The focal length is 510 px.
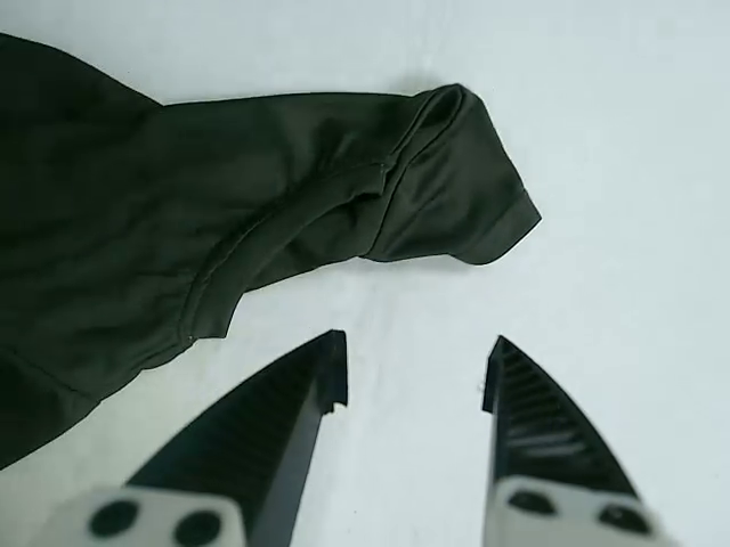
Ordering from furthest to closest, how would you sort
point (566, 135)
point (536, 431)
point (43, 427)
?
point (566, 135), point (43, 427), point (536, 431)

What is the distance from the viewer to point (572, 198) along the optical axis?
30.2 centimetres

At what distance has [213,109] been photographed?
266 mm

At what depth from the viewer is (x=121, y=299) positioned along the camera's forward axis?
0.257 metres

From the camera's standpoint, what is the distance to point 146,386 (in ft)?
0.875

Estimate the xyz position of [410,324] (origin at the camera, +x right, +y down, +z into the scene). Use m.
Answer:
(0.019, 0.028, 0.288)

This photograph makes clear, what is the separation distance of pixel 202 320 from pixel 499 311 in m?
0.162

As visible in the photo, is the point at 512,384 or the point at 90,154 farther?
the point at 90,154

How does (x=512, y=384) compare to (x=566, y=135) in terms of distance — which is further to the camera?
(x=566, y=135)

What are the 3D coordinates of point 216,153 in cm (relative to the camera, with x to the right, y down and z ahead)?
(-8.2, -6.2, 26.5)

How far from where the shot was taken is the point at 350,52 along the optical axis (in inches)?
11.07

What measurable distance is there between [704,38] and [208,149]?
0.303 meters

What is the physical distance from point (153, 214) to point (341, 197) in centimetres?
9.6

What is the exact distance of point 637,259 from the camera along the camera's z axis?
30.8 cm

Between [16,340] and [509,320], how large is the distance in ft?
0.837

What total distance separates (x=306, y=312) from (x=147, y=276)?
0.082 metres

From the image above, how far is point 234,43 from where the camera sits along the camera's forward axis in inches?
10.70

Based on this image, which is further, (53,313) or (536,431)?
(53,313)

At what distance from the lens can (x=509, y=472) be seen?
0.275ft

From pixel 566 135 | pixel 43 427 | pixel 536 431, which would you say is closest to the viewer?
pixel 536 431

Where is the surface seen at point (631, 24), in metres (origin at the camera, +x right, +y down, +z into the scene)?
(0.152, -0.149, 0.307)

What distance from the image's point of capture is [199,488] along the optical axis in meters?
0.080
